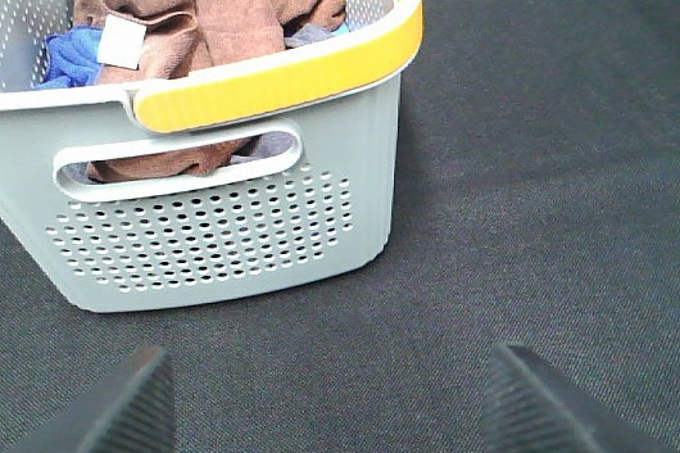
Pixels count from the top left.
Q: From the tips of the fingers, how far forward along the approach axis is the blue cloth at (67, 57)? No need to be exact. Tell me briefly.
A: About 0.40 m, forward only.
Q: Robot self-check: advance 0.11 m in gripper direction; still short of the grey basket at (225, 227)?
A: Yes.
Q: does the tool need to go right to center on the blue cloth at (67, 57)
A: No.
